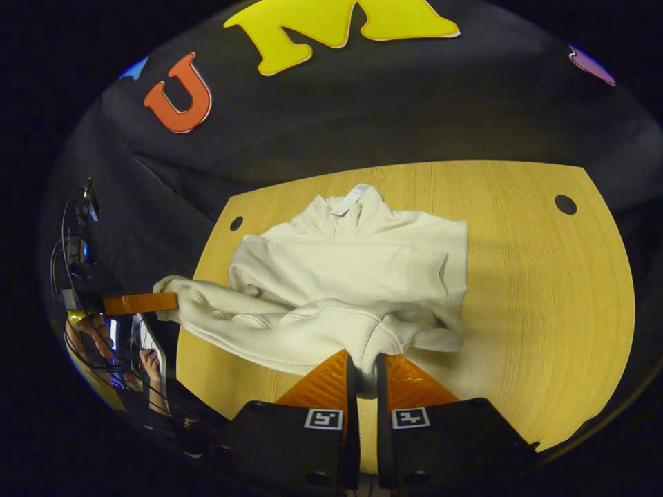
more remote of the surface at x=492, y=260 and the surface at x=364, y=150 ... the surface at x=364, y=150
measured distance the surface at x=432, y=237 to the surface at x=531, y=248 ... 18.2 cm
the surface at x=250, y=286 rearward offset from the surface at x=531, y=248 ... 17.7 cm
